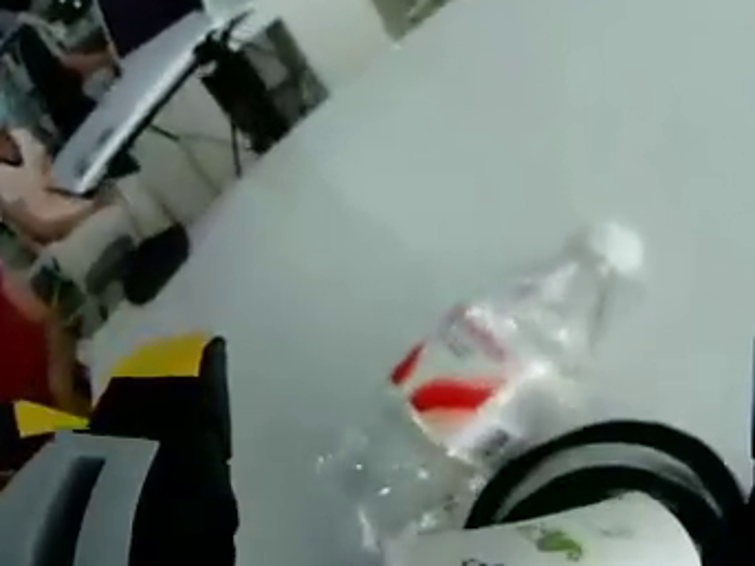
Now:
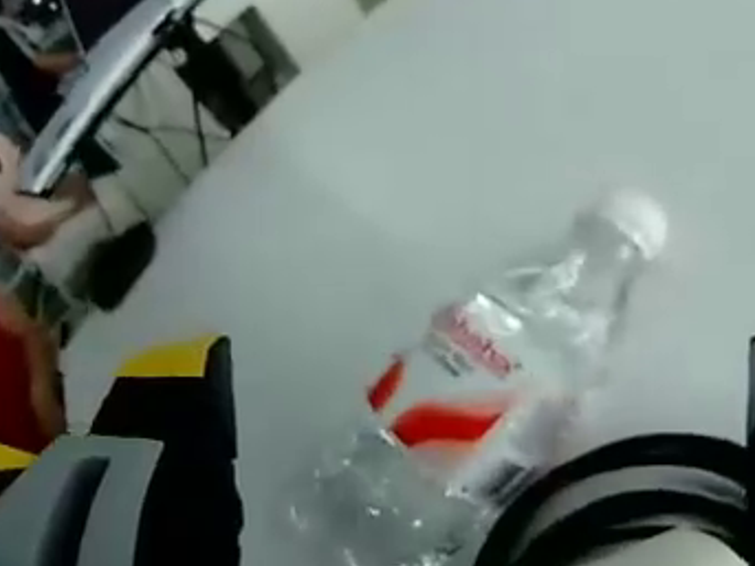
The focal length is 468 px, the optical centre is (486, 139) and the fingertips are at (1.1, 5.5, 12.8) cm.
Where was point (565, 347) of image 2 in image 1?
[551, 341]
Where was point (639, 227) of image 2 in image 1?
[615, 252]
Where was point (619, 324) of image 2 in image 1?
[599, 331]
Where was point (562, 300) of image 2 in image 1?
[548, 307]
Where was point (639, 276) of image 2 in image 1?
[615, 290]
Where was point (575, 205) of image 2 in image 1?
[568, 228]
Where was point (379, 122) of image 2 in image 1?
[406, 148]
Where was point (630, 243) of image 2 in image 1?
[608, 263]
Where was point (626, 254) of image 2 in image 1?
[605, 271]
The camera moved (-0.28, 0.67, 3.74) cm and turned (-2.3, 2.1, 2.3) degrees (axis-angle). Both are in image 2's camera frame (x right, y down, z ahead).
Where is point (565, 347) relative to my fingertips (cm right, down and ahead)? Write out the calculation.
Match in image 1: (551, 341)
Lens distortion: large, but it has little effect on this depth
Without the rotation = (551, 341) rotated by (2.3, -2.1, -2.3) degrees = (540, 316)
Parallax in y = 316 - 347 = -31 px
Pixels from centre = 316 - 139 = 177 px
Depth = (focal length × move down - pixels from centre × move ahead) / parallax = (468 × 0.67 - 177 × 3.74) / (-31) = (313.56 - 661.98) / (-31) = -348.42 / (-31) = 11.2 cm
Right of the camera ≈ 2.1 cm
Down from the camera ≈ 5.4 cm
From the fingertips = (right, down, depth) - fingertips = (2.1, 5.4, 11.2) - (1.1, 5.5, 12.8) = (1.0, -0.1, -1.6) cm
Between the fingers? yes
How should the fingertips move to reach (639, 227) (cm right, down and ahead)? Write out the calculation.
Match in image 1: (615, 252)
Lens distortion: small
Without the rotation = (615, 252) rotated by (2.3, -2.1, -2.3) degrees = (600, 227)
Parallax in x = 600 - 639 = -39 px
Pixels from centre = 600 - 486 = 114 px
Depth = (focal length × move right - pixels from centre × move ahead) / parallax = (468 × (-0.28) - 114 × 3.74) / (-39) = (-131.04 - 426.36) / (-39) = -557.4 / (-39) = 14.3 cm
Right of the camera ≈ 4.9 cm
Down from the camera ≈ 2.9 cm
From the fingertips = (right, down, depth) - fingertips = (4.9, 2.9, 14.3) - (1.1, 5.5, 12.8) = (3.8, -2.6, 1.5) cm
Between the fingers? no
